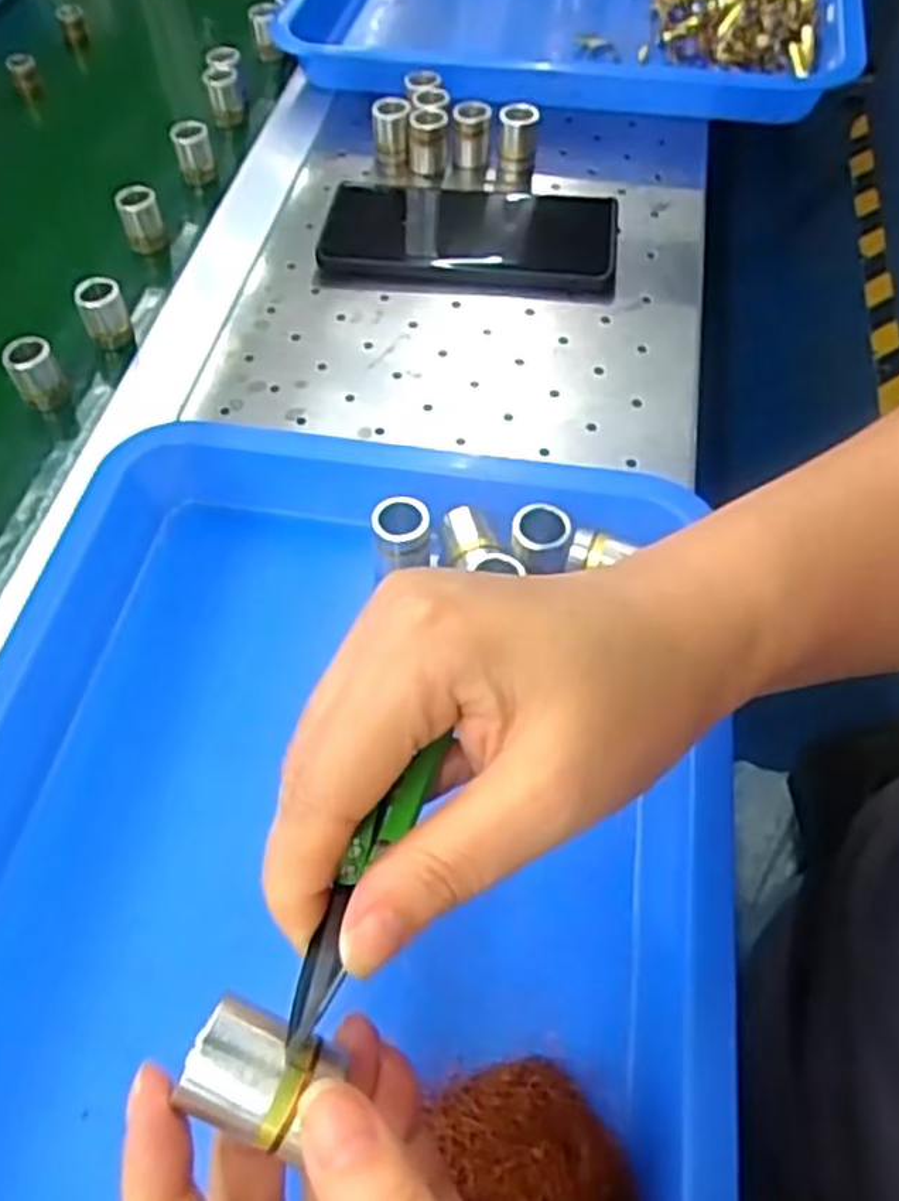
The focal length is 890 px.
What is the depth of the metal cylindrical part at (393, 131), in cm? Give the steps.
Edges: (390, 96), (390, 174)
True size ≈ 4.9 cm
Size in pixels = 174 − 96 = 78 px
Depth = focal length × true size / size in pixels = 890 × 4.9 / 78 = 55.9 cm
